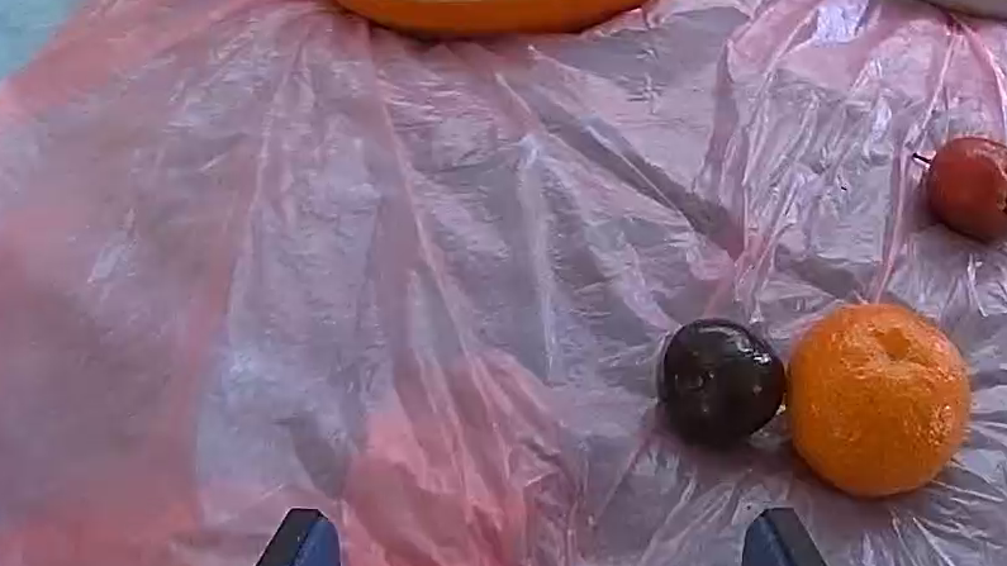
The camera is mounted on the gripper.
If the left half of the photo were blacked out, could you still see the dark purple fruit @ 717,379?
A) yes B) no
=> A
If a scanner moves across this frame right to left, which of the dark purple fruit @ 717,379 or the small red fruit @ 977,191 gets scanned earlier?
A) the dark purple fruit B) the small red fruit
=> B
